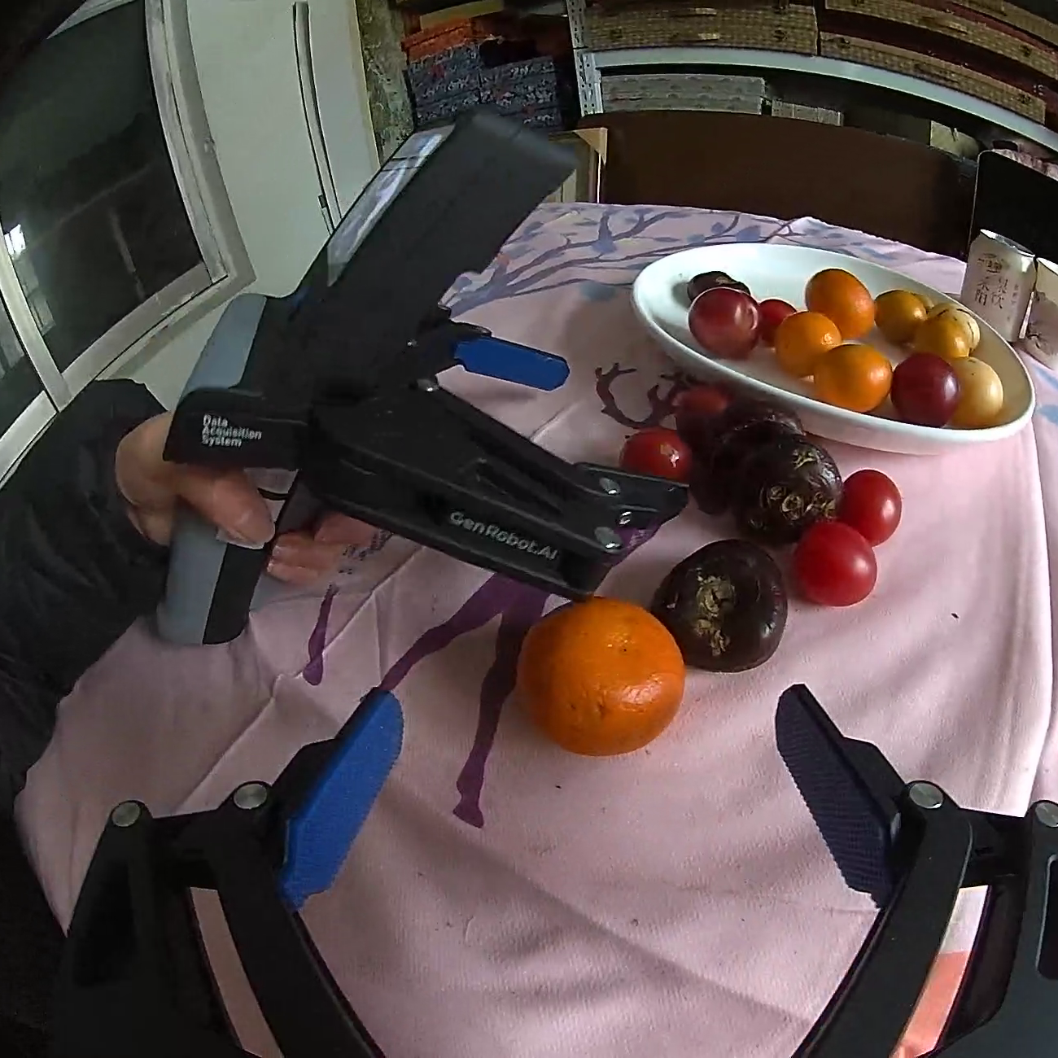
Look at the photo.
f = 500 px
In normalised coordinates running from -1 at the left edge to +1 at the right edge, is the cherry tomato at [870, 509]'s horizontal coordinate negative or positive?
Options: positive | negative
positive
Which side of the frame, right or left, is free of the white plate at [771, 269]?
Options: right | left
left
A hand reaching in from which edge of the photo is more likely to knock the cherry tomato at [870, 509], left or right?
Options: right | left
right
